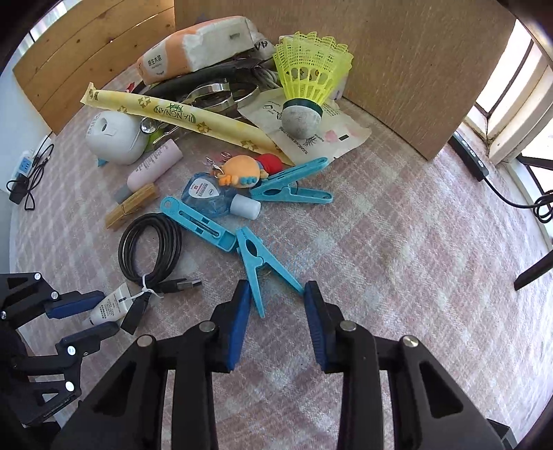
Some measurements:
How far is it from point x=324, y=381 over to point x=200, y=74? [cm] 24.2 centimeters
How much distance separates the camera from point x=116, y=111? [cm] 12.8 centimeters
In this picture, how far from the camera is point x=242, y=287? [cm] 10.9 centimeters
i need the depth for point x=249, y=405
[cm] 10.4 centimeters
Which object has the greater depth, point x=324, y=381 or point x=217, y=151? point x=217, y=151
